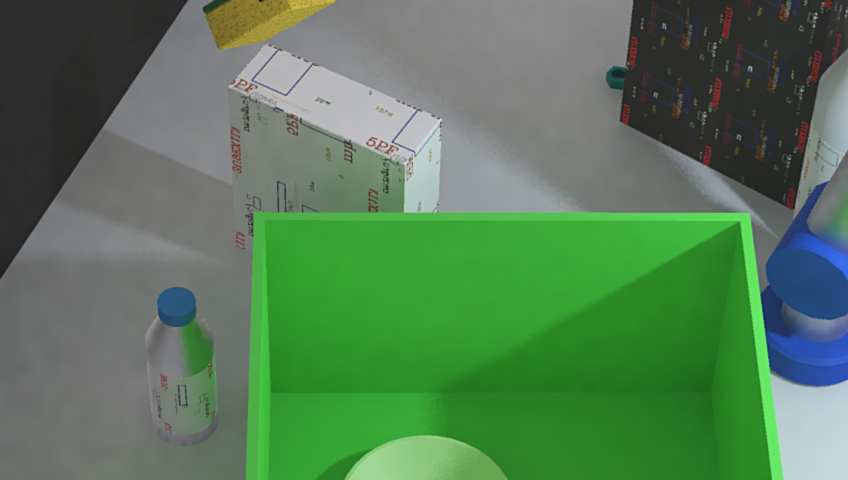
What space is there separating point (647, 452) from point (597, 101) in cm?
39.5

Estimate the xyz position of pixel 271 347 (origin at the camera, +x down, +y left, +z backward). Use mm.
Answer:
(87, 123, -2166)

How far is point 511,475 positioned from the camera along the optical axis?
85.16 inches

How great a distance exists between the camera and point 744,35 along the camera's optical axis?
225.2 cm

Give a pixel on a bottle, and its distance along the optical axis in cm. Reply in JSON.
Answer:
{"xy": [181, 370], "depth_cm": 210.3}

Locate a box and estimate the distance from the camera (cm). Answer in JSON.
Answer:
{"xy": [324, 144], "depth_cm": 215.2}

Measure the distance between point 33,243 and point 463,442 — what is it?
1.390 feet

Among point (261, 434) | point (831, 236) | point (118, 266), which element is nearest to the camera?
point (261, 434)

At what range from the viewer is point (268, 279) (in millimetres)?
2101

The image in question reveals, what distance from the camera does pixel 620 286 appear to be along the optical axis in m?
2.115

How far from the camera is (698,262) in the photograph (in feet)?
6.871

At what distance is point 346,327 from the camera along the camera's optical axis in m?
2.148

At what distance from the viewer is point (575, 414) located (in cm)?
220.4

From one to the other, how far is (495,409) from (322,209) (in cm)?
21.8

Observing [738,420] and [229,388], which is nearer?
[738,420]

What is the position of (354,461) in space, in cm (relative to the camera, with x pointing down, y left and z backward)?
(17.9, 5.6, -216.9)

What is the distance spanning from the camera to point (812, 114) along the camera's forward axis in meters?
2.268

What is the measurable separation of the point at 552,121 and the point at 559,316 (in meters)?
0.326

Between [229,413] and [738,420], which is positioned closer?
[738,420]
